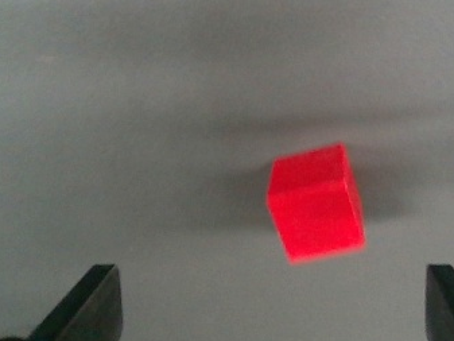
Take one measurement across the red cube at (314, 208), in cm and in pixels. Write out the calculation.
Physical size ≈ 4.9 cm
Opposite edges: (301, 152), (327, 257)
Apparent size = √((327 − 301)² + (257 − 152)²) = 108 px
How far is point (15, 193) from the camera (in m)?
0.264
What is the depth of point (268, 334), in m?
0.290
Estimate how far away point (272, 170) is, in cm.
24.0
